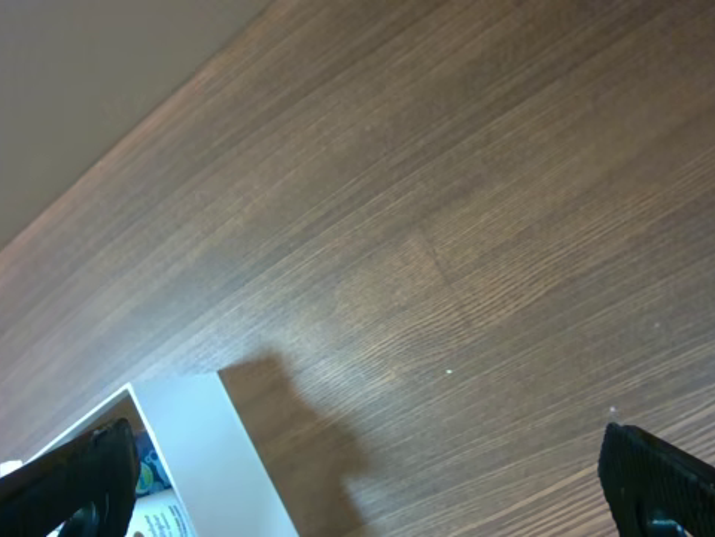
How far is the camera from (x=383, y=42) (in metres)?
0.441

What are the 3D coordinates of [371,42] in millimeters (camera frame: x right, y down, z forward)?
(14, -209, 446)

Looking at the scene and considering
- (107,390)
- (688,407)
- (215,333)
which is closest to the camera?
(688,407)

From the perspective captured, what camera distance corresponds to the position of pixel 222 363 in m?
0.464

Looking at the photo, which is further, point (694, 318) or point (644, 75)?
point (644, 75)

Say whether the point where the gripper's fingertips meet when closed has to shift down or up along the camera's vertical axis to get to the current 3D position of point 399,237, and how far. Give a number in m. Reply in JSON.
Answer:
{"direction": "up", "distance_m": 0.061}

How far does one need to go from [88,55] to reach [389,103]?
0.277 metres

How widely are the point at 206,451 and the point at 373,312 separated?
172 millimetres

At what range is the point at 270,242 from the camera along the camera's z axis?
1.513 feet

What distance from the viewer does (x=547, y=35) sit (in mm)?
385

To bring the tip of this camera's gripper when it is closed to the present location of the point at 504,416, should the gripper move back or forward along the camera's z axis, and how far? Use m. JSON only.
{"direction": "forward", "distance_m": 0.268}

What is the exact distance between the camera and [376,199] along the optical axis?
0.425 metres

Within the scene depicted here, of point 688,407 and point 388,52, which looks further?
point 388,52

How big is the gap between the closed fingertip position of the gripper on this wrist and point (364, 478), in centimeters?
33.4

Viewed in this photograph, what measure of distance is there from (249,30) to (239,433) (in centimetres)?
39.7

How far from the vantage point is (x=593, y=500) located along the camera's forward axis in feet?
1.093

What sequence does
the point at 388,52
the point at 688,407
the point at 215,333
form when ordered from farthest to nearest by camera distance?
the point at 215,333, the point at 388,52, the point at 688,407

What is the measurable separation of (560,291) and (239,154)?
328 mm

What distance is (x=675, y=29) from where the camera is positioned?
13.73 inches

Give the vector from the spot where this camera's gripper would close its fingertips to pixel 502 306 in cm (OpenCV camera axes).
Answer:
(10.9, -0.5, 27.8)

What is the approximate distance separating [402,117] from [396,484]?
0.310 metres

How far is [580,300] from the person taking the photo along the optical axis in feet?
1.155

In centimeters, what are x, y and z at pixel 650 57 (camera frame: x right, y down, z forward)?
(22.3, -16.1, 35.3)

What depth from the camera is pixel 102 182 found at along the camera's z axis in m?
0.554

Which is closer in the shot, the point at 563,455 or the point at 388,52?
the point at 563,455

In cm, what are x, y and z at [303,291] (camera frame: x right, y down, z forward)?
(-4.8, 2.1, 44.1)

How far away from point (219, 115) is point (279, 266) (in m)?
0.176
